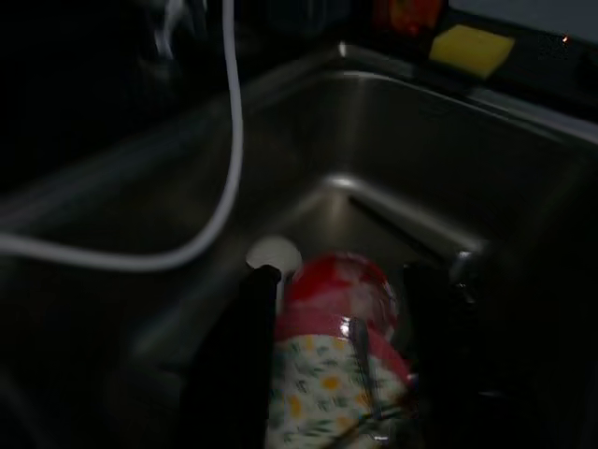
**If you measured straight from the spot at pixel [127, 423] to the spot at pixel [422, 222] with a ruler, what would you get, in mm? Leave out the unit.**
428

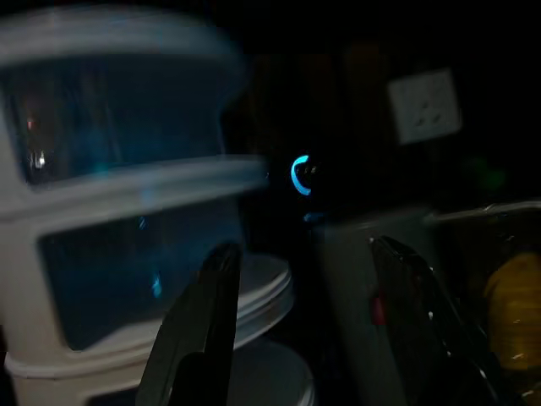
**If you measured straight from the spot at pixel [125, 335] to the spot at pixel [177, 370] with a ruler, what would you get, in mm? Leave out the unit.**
165

